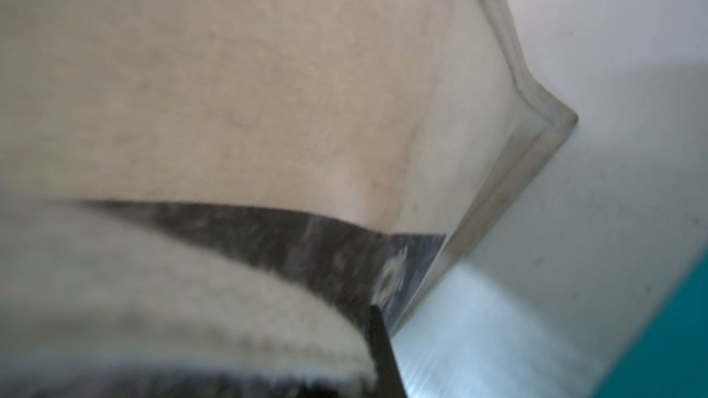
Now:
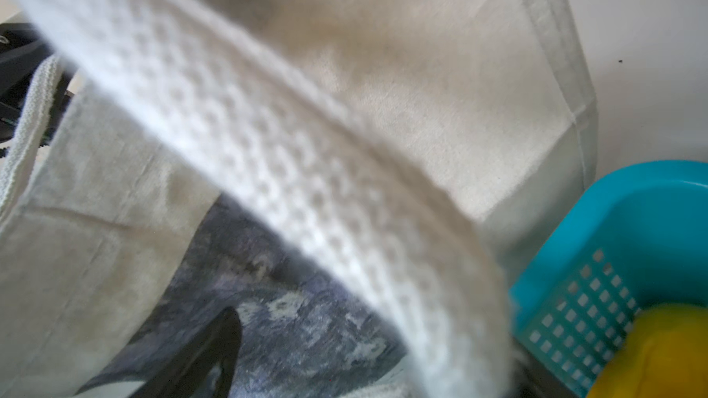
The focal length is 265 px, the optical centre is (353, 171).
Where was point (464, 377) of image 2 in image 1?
moved
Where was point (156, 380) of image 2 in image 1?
on the gripper
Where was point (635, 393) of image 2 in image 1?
out of view
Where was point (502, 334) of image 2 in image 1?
moved
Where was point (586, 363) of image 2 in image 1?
out of view
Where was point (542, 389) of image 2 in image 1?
on the gripper
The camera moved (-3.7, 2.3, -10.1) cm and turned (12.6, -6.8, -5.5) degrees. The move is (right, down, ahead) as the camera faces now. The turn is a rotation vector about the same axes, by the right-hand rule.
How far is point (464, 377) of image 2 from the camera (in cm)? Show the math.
Same point in image 1: it moved, so can't triangulate
Estimated depth ≈ 6.7 cm
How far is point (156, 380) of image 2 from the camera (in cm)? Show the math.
Same point in image 1: it moves with the camera, so can't triangulate
Estimated depth ≈ 6.1 cm
